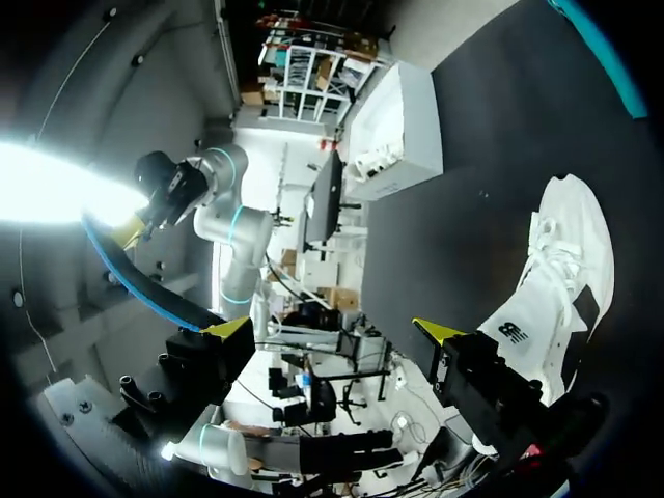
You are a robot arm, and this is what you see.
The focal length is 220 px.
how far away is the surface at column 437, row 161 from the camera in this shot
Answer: 0.39 meters
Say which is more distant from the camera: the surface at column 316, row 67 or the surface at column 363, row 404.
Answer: The surface at column 316, row 67
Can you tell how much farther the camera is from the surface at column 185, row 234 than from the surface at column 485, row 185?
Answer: 3.78 meters
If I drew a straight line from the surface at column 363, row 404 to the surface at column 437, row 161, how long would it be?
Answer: 2.76 meters
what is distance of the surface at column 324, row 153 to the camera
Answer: 4.78 meters
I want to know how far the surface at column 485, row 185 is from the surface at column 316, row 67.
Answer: 3.84 meters
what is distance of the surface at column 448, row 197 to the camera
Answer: 0.38 meters
